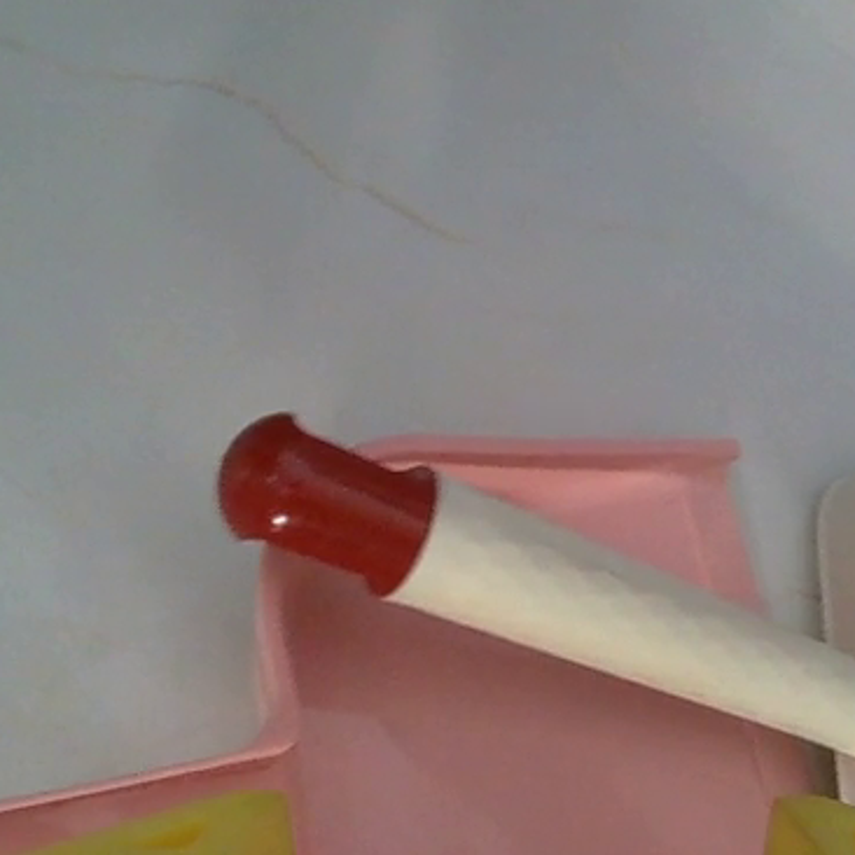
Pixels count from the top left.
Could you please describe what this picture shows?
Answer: A cream-coloured stick-like object with a shiny red end lies across a pink tray-like item on a pale grey surface, with yellow pieces partly visible at the bottom edge.
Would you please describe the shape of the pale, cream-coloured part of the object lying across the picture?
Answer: Long, straight and rod-like
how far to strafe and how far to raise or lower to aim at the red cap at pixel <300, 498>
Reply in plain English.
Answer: 35 mm left and 11 mm up to line up with the red cap at pixel <300, 498>.
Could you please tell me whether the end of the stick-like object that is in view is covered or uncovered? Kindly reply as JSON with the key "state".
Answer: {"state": "covered"}
